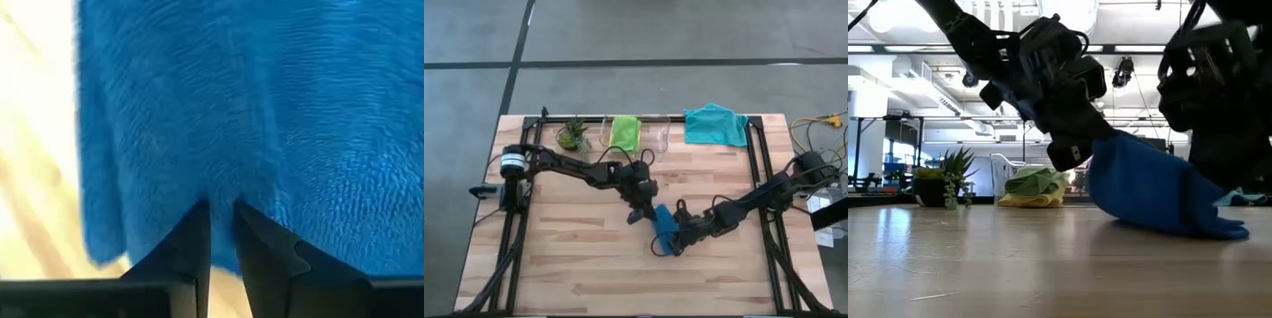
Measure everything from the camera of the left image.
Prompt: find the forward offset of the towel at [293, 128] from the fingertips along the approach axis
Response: 0.9 cm.

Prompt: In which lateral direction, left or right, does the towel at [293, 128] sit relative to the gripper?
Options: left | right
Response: right

